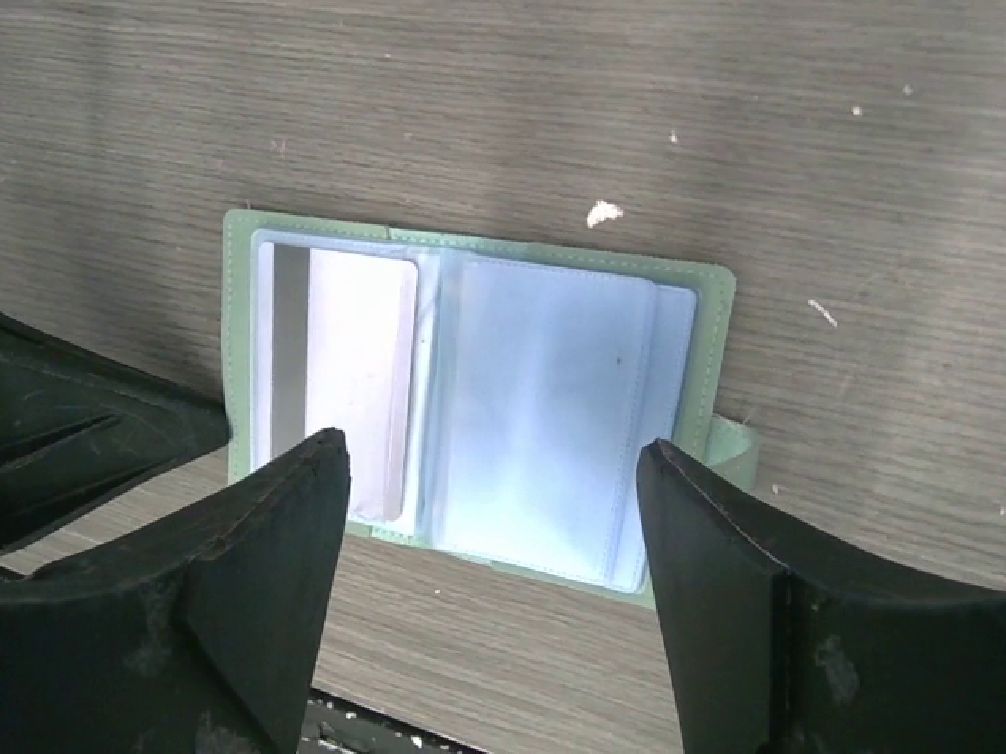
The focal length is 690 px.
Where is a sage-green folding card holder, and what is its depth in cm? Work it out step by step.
Location: (508, 359)
Edge pixels: (226, 379), (755, 444)
Apparent span = √((755 − 226)² + (444 − 379)²) = 533 px
True span ≈ 17.6 cm
Distance from the camera = focal length × true span ÷ apparent span = 690 × 17.6 ÷ 533 = 22.8 cm
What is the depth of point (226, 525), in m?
0.09
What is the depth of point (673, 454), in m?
0.13
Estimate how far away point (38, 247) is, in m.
0.26
